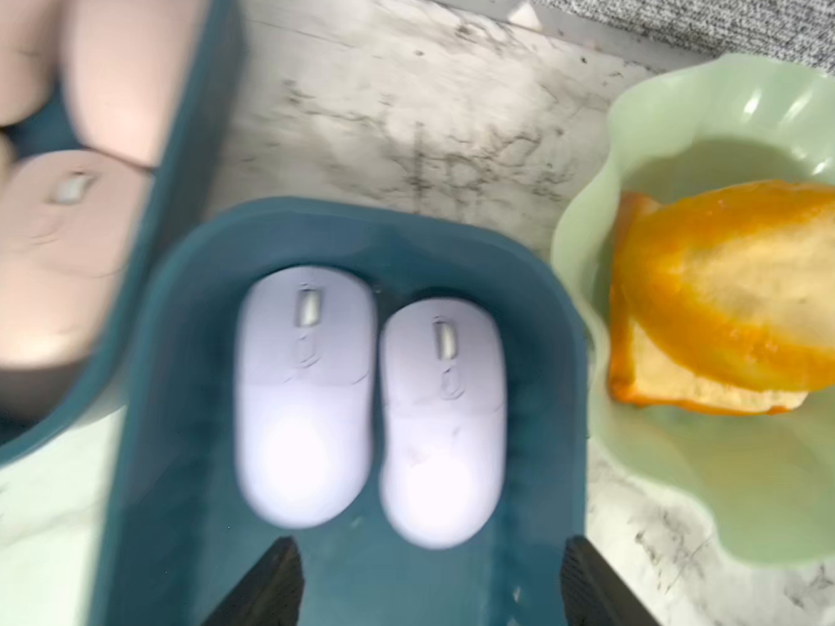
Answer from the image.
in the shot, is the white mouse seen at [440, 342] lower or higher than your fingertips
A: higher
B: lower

A

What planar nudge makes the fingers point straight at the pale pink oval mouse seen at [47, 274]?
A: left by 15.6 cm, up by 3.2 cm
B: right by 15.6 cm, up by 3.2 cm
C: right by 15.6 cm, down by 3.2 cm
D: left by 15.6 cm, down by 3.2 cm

A

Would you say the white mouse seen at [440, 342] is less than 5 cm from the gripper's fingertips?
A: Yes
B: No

B

